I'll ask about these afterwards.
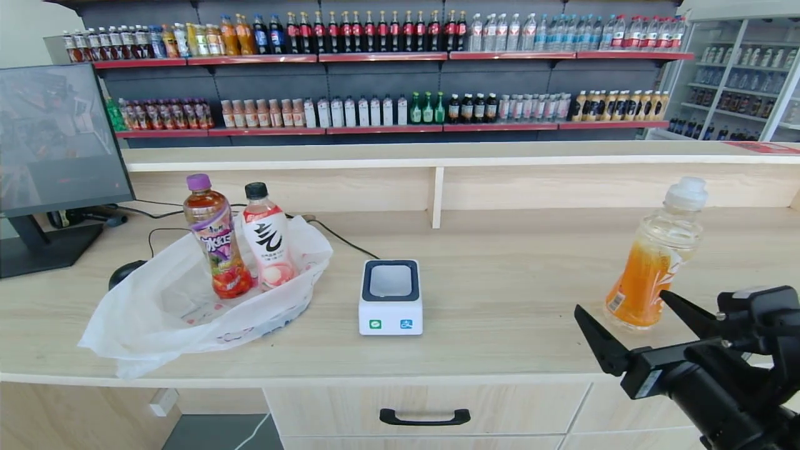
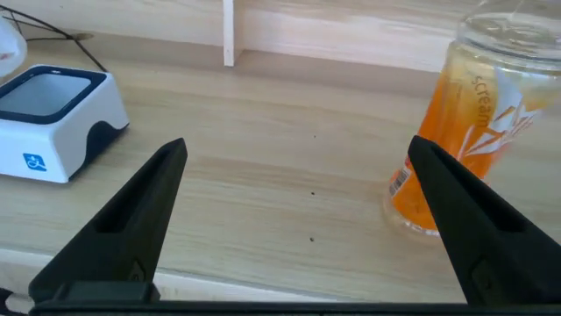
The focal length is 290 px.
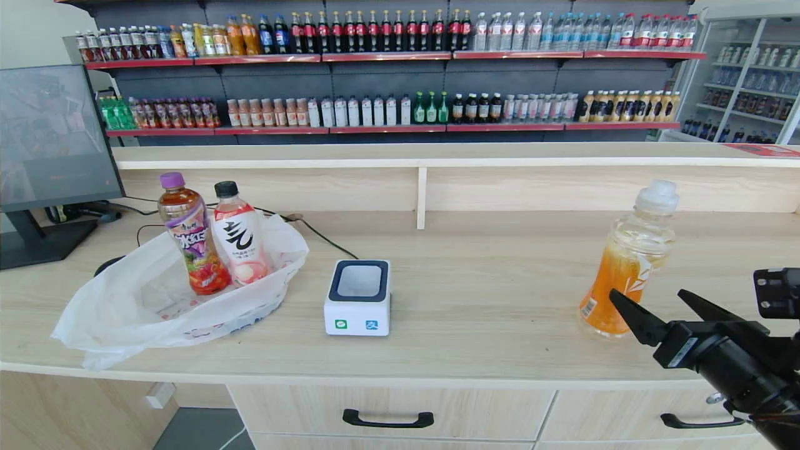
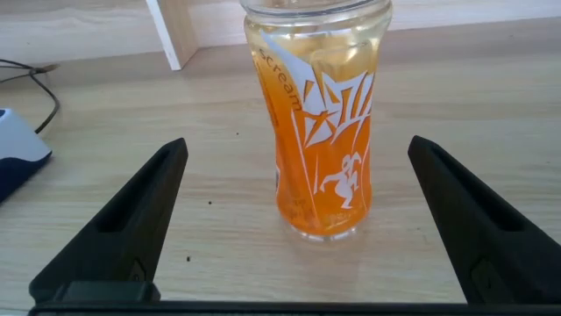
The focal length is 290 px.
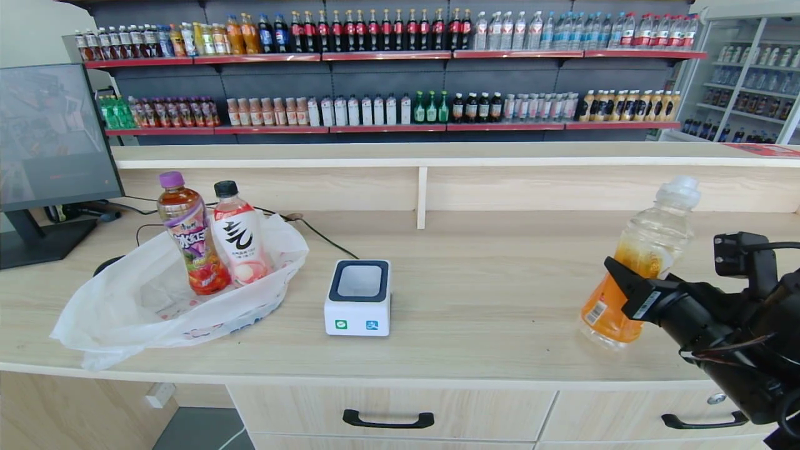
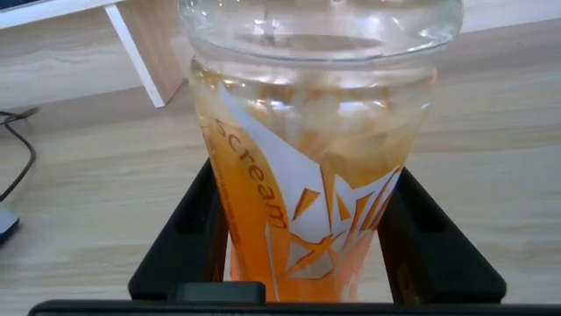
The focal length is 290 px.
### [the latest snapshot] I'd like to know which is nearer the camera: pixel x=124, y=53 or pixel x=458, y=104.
pixel x=458, y=104

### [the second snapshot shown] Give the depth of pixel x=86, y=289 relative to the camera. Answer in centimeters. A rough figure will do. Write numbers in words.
six centimetres

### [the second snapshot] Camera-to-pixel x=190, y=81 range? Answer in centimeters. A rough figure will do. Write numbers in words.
forty-eight centimetres

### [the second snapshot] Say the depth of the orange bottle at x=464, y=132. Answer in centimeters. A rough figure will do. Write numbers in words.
nineteen centimetres

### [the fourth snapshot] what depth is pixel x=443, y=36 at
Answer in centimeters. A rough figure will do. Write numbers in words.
forty-seven centimetres

